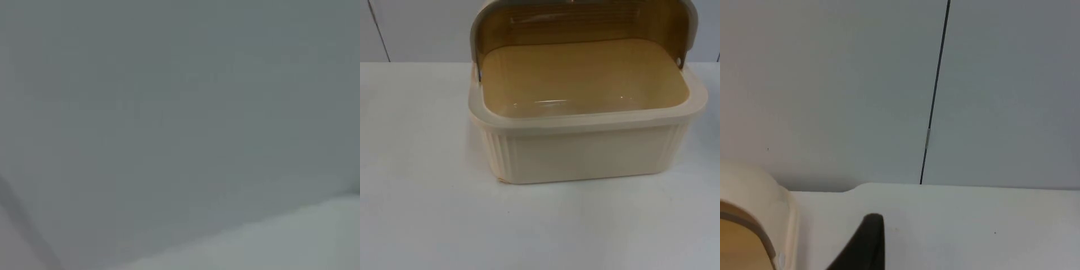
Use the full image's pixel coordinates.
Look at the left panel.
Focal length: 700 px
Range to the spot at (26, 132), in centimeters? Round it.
about 52cm
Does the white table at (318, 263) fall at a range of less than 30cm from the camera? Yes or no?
no
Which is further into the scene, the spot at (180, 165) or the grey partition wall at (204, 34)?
the spot at (180, 165)
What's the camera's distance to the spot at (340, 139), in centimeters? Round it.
about 59cm
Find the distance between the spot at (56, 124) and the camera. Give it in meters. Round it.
about 0.52m
